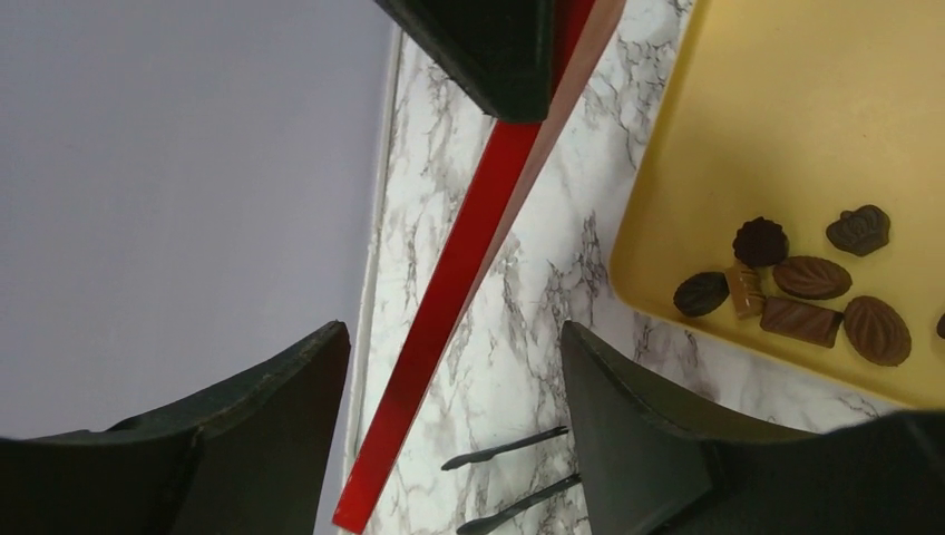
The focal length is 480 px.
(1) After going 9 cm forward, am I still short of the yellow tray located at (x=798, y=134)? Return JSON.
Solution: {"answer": true}
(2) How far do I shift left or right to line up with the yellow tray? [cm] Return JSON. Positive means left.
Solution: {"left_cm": -20.3}
